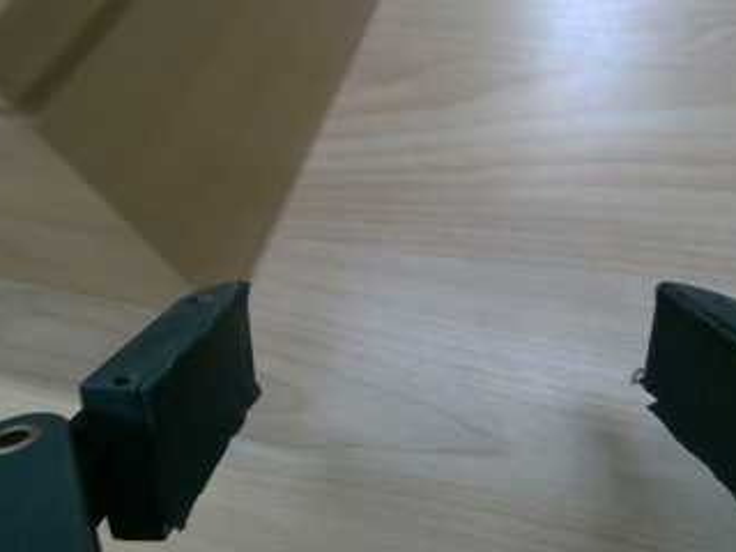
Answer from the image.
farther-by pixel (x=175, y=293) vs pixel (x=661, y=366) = 51 millimeters
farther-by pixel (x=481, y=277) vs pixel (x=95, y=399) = 75 millimeters
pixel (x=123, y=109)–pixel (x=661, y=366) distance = 110 millimeters
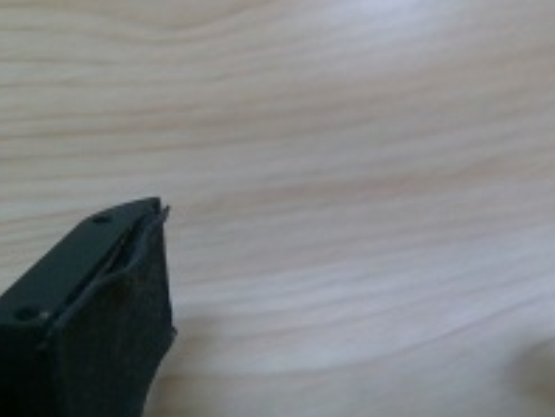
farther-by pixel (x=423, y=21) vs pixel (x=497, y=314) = 36 millimeters
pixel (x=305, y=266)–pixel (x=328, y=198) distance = 17 millimeters
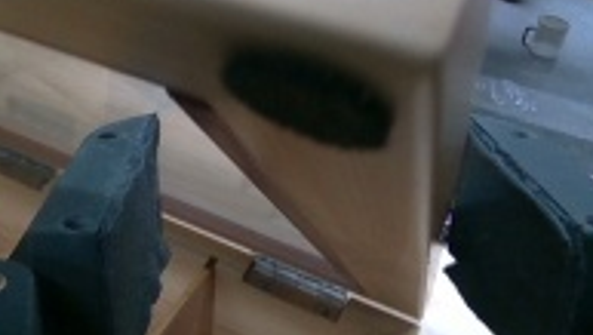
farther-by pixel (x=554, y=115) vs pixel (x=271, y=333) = 1462 millimeters
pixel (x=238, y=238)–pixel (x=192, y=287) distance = 26 millimeters
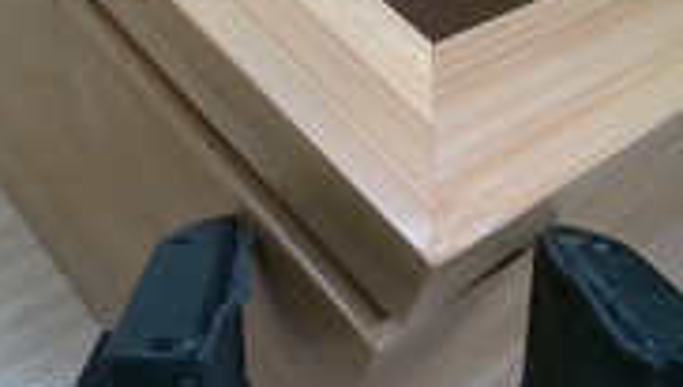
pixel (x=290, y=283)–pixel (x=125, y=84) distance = 36 millimeters
